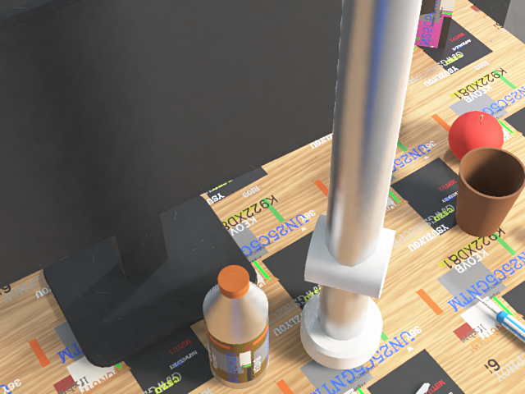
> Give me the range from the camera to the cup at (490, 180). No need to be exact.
About 104 centimeters.
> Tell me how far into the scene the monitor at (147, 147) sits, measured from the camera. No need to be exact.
That's 84 centimeters.
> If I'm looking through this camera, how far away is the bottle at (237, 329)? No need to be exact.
About 83 centimeters.
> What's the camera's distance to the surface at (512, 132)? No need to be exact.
It's 115 centimeters away.
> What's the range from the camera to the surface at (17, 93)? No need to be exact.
The surface at (17, 93) sits about 71 centimeters away.
